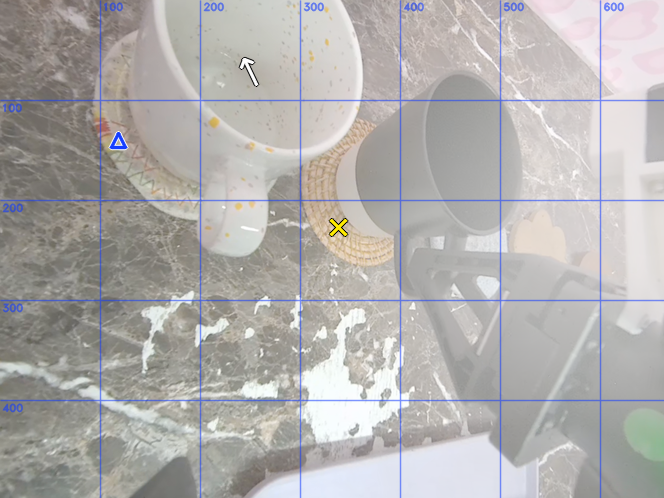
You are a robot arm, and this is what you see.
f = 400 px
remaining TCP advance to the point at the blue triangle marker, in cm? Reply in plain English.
Around 15 cm forward.

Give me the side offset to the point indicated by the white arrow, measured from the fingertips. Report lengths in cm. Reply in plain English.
That's 8 cm left.

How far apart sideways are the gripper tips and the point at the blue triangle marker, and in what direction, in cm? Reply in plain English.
Roughly 13 cm left for the point at the blue triangle marker.

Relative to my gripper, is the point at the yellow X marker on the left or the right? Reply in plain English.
Going by the photo, left.

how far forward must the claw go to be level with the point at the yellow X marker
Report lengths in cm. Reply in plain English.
About 21 cm.

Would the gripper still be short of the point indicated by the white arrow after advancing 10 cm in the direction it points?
Yep.

